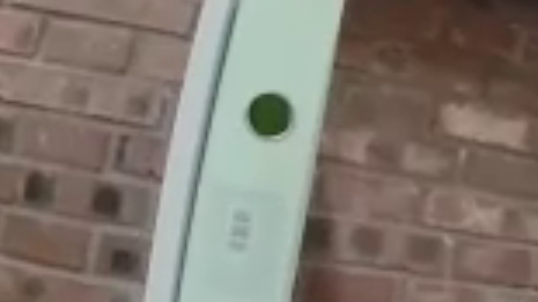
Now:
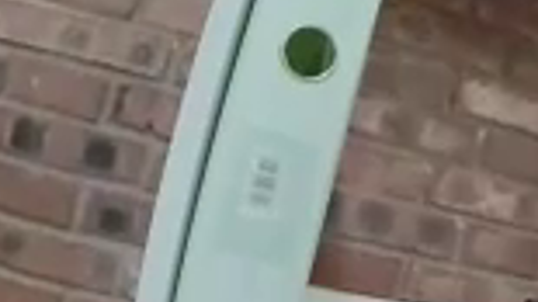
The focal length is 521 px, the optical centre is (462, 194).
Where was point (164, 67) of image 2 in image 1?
[160, 116]
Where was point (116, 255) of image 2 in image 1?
[128, 293]
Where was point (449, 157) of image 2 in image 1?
[433, 178]
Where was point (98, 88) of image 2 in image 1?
[101, 140]
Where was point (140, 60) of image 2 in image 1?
[136, 111]
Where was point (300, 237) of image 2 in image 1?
[276, 278]
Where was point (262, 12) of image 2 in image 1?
[229, 73]
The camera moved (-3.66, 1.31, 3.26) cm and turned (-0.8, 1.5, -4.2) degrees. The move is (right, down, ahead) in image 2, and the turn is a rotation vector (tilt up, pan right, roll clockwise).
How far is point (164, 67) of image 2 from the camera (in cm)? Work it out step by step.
Match in image 1: (160, 116)
Lens distortion: too large to triangulate
Depth by eye ≈ 51.4 cm
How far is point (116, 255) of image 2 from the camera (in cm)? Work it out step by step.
Match in image 1: (128, 293)
Lens distortion: too large to triangulate
Depth by eye ≈ 49.9 cm
